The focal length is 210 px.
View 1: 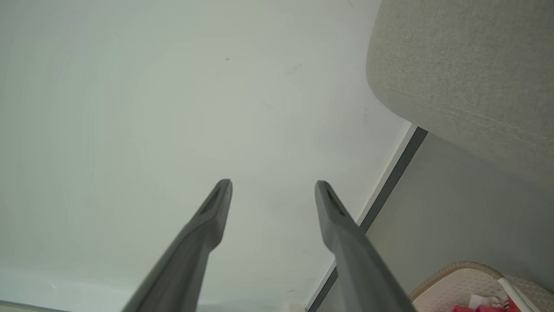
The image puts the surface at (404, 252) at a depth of 618 mm.
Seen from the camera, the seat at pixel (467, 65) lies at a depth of 178 mm.
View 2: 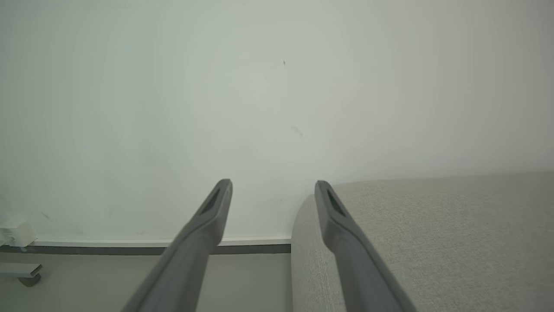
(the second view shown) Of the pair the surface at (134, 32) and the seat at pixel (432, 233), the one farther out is the surface at (134, 32).
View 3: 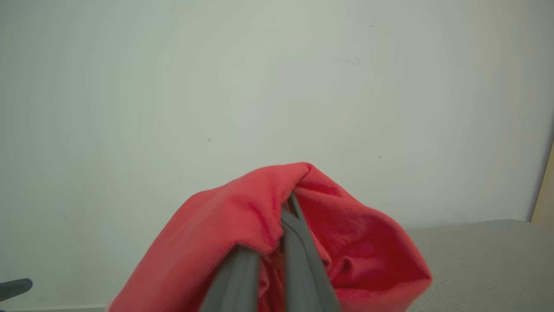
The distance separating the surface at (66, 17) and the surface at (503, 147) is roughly 1458 mm.
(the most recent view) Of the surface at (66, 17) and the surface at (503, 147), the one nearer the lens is the surface at (66, 17).
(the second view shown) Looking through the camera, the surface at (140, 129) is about 576 mm away.
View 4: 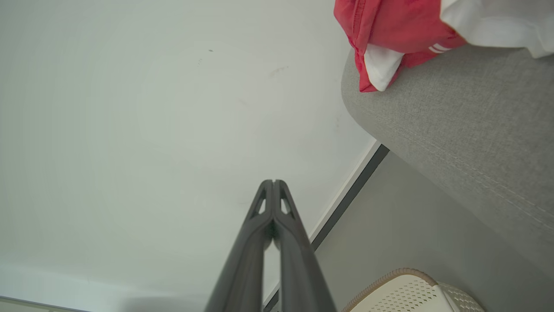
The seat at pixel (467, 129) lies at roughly 165 mm from the camera.
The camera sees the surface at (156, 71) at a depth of 504 mm.
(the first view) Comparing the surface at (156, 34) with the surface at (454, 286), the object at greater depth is the surface at (156, 34).
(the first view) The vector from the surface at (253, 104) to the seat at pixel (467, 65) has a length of 451 mm.
